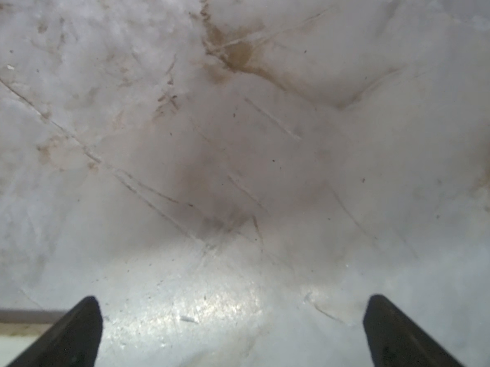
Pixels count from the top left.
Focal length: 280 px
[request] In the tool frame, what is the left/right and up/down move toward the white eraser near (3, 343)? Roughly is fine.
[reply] You'd move 10cm to the left and 4cm down.
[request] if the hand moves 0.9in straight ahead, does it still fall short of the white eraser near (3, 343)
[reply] No
